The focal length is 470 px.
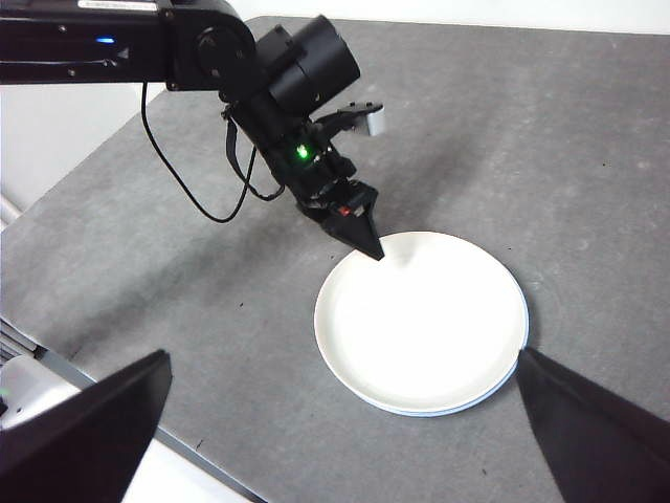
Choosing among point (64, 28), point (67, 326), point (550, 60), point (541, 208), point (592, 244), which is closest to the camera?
point (64, 28)

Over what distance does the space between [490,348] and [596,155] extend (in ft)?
0.975

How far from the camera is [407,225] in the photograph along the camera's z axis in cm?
57.7

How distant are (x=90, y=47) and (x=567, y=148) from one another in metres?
0.533

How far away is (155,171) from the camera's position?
76.2 cm

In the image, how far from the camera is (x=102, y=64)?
318 mm

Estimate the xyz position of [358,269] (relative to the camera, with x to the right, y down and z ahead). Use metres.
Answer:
(0.017, 0.023, 0.532)

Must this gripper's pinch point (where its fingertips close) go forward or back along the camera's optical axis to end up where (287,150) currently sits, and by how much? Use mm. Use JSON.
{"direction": "forward", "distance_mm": 287}

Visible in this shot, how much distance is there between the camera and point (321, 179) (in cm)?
43.1

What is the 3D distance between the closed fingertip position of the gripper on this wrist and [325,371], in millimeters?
370

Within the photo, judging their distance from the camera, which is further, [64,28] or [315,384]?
[315,384]

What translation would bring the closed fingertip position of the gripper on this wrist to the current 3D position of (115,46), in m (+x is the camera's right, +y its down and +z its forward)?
(-0.153, -0.165, 0.193)

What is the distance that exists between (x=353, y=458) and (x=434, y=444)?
0.240 feet

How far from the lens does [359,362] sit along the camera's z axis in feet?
1.545

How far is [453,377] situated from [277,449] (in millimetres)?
177

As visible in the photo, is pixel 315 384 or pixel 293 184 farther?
pixel 315 384

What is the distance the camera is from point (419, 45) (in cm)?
82.4

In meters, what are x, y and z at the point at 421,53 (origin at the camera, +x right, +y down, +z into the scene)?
(0.132, -0.333, 0.806)

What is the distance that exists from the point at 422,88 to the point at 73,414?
73.7cm

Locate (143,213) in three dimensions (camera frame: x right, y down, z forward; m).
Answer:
(-0.295, -0.054, 0.700)

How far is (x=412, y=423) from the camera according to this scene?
430 mm

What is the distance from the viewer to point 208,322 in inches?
21.60

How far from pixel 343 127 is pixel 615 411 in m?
0.379

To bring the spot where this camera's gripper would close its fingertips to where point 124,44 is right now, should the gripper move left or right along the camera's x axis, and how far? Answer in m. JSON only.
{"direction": "left", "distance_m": 0.148}

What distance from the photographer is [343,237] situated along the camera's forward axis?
0.462 meters

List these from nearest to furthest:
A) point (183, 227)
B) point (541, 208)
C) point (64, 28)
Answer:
point (64, 28) < point (541, 208) < point (183, 227)

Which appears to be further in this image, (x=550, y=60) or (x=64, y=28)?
(x=550, y=60)
